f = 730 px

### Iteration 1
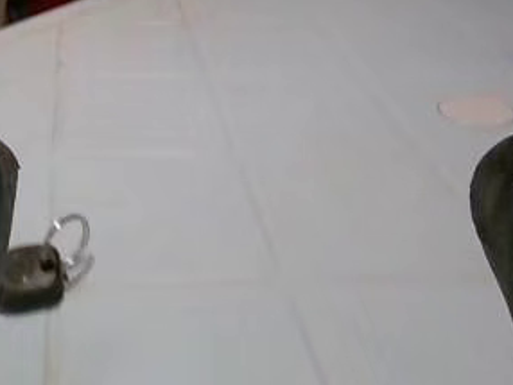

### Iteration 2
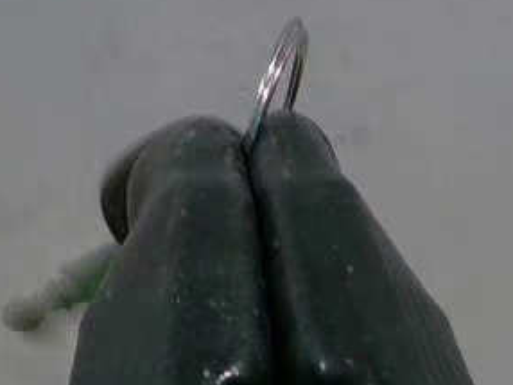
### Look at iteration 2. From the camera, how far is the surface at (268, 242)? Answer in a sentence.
Looking through the camera, the surface at (268, 242) is about 0.073 m away.

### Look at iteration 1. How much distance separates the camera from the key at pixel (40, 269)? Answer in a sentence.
The key at pixel (40, 269) has a depth from the camera of 0.339 m.

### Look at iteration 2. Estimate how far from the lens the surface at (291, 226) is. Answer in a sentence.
From the lens, the surface at (291, 226) is about 0.072 m away.

